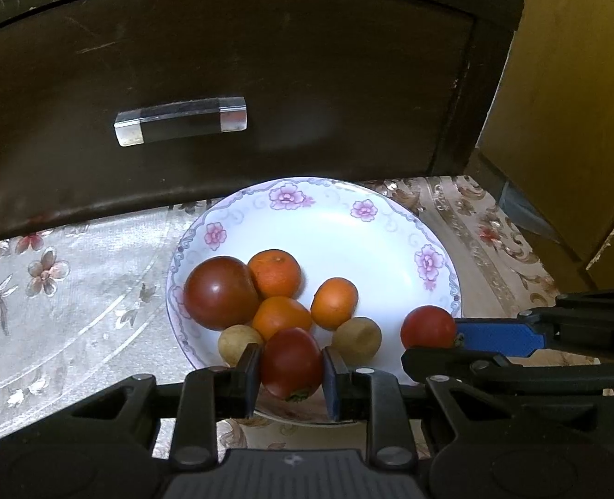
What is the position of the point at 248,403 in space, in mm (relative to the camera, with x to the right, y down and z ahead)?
(-18, 48, 99)

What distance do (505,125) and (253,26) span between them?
0.777 m

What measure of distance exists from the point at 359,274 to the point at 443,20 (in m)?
0.208

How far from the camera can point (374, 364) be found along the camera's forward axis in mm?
192

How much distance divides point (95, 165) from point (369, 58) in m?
0.218

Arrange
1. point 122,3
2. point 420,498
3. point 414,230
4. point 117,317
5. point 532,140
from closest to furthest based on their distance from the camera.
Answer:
point 420,498 → point 122,3 → point 117,317 → point 414,230 → point 532,140

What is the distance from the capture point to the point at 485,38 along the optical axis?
8.66 inches

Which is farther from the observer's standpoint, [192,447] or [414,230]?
[414,230]

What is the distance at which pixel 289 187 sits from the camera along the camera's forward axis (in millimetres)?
256

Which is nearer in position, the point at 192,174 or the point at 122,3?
the point at 122,3

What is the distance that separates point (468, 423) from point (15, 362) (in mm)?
259

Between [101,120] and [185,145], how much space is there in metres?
0.066

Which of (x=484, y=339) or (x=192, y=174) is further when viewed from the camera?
(x=192, y=174)

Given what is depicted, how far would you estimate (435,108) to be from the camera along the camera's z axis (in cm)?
26.7

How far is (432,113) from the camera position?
0.886 feet

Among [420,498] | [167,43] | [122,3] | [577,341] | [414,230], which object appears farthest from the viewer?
[414,230]

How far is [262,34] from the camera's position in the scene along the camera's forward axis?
0.191 meters

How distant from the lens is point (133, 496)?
0.136 feet

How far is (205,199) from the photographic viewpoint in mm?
270

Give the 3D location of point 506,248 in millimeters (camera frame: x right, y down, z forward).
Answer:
(184, -4, 279)

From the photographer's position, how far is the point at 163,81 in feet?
0.637

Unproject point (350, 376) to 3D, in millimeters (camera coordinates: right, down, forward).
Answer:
(15, 42, 108)

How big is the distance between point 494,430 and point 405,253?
0.608ft
